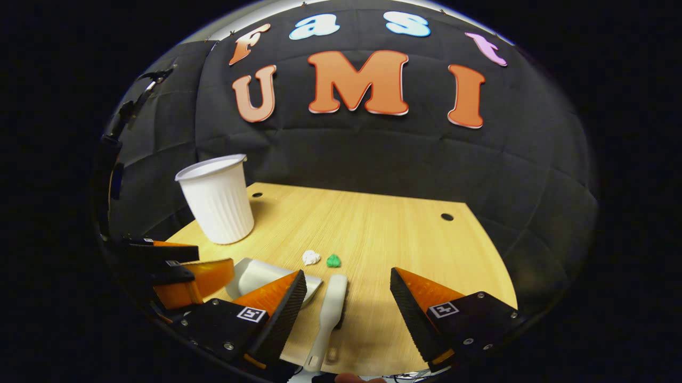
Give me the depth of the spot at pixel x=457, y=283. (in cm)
~26.9 cm.

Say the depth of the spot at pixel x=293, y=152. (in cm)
~59.0 cm.

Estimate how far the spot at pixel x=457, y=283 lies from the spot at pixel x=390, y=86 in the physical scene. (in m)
~0.619 m.

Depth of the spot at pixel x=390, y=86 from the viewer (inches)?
~15.6 in.

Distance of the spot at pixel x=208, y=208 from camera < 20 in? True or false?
True.

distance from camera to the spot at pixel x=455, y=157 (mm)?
~482 mm.

